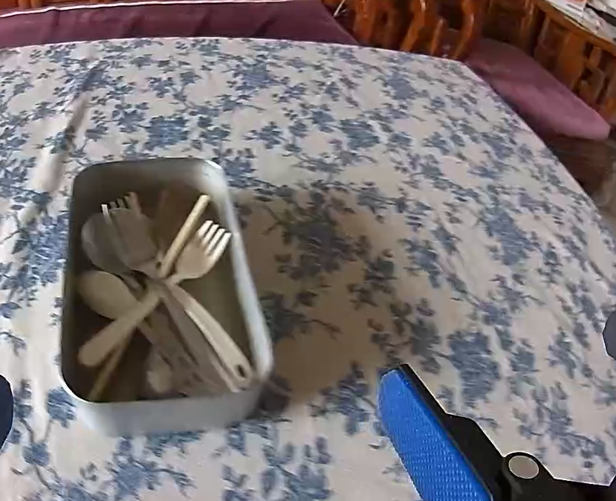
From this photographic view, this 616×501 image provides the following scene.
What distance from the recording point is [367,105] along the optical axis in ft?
1.973

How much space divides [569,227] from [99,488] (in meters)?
0.571

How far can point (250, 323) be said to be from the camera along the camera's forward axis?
0.295 metres

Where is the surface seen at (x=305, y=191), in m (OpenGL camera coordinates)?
(-0.002, 0.057, -0.445)

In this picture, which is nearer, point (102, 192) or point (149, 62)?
point (102, 192)

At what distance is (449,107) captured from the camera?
66.1 cm

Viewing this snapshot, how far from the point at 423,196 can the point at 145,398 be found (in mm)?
348

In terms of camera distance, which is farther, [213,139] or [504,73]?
[504,73]

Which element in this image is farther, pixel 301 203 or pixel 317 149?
pixel 317 149

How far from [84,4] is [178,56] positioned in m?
0.737

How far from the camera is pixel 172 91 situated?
20.94 inches

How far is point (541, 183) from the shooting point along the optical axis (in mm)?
574

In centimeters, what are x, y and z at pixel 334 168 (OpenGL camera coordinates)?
(2.9, 8.6, -48.2)

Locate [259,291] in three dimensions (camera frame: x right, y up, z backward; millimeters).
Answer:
(-37, -32, -351)

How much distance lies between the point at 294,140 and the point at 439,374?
11.76 inches

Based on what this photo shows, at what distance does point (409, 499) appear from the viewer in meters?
0.264

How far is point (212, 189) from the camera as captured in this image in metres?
0.370

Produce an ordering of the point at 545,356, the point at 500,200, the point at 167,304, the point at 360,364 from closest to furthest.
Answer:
the point at 167,304 < the point at 360,364 < the point at 545,356 < the point at 500,200

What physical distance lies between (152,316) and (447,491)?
24.2cm

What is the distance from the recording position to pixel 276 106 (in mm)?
549

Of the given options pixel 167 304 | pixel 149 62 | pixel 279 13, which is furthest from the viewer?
pixel 279 13

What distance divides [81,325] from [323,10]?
1.183m

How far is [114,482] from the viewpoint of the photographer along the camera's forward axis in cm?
22.9
